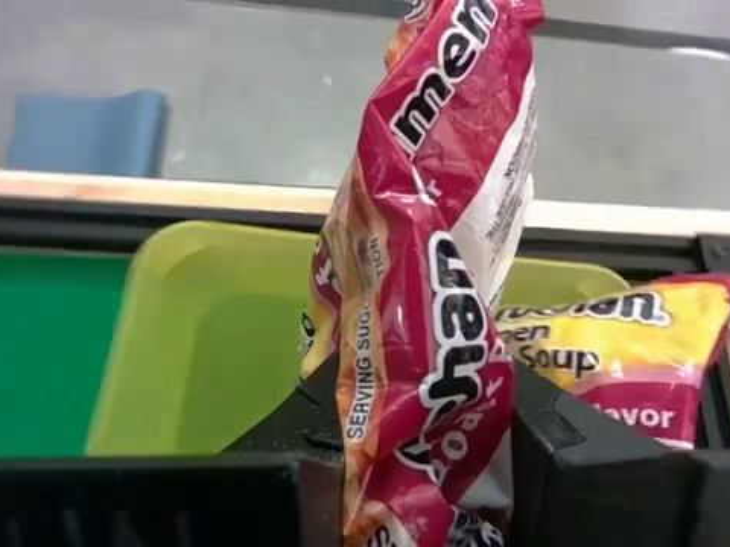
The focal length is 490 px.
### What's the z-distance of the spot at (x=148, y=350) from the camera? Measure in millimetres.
Maybe 189 mm.

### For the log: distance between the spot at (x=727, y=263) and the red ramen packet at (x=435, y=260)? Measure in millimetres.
Estimated: 253 mm.

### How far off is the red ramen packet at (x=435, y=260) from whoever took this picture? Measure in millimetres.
Looks like 66 mm.

